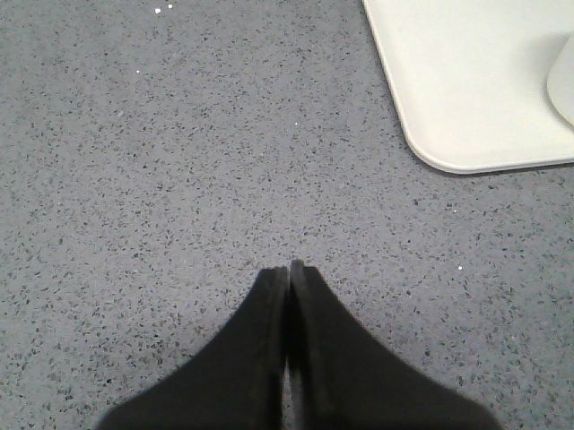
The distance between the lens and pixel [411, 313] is 24.3 centimeters.
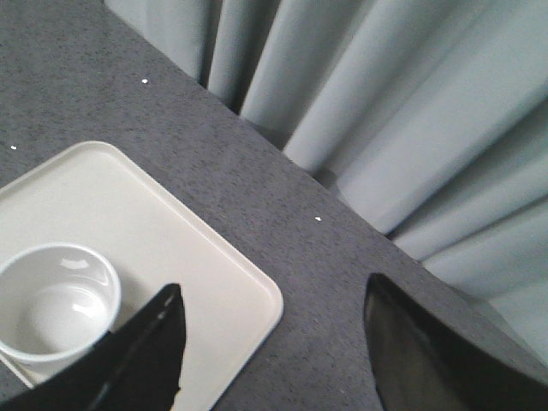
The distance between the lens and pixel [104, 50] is 58.2 centimeters.
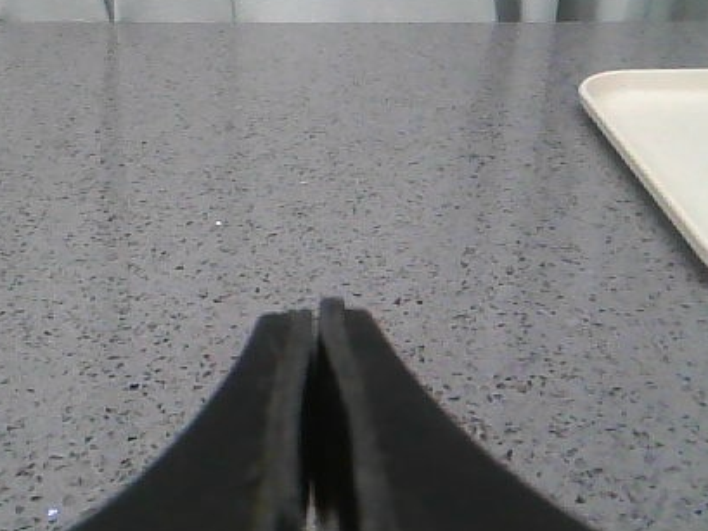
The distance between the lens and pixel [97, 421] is 23.0 centimeters.
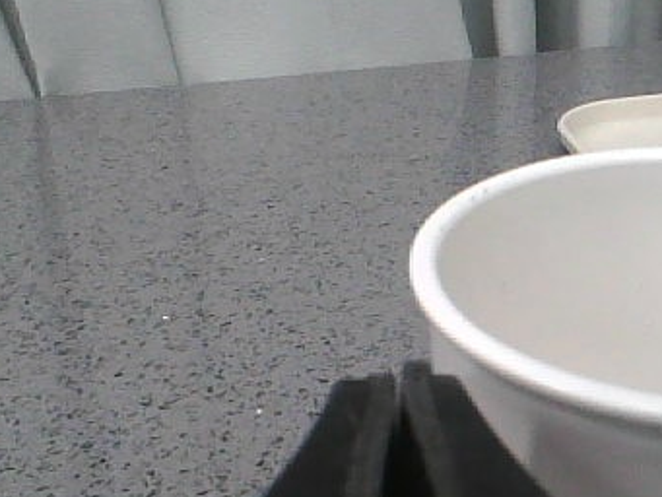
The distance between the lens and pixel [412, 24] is 59.7 centimeters.
